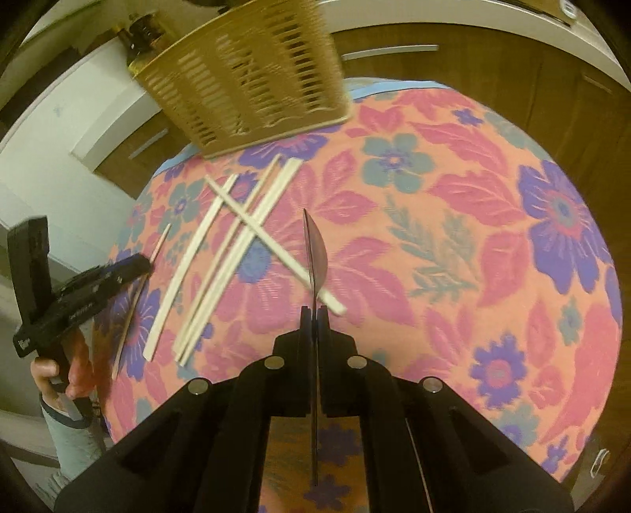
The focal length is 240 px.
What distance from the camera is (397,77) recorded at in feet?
0.936

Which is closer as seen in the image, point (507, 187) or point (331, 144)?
point (507, 187)

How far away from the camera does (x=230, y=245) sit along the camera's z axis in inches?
7.55

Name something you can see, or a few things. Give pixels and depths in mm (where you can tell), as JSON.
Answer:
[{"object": "metal spoon", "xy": [316, 252]}, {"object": "others", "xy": [236, 245], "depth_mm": 185}]

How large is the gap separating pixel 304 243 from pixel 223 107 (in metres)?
0.158

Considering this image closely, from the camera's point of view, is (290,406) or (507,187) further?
(507,187)

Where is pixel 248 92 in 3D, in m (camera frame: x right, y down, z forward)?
(-0.059, -0.148, 0.176)

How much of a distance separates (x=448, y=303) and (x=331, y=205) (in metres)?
0.106

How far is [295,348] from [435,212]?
0.126 meters

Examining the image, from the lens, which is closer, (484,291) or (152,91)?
(484,291)

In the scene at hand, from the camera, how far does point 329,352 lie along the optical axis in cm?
8.7

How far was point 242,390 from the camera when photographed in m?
0.063

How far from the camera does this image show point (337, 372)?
0.254ft

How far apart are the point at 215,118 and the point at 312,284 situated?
7.62 inches

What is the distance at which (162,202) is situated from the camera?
10.22 inches

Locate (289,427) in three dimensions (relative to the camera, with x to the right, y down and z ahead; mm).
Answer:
(-16, 108, 125)

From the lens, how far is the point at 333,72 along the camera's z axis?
0.163 metres

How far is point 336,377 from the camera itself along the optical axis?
0.075m
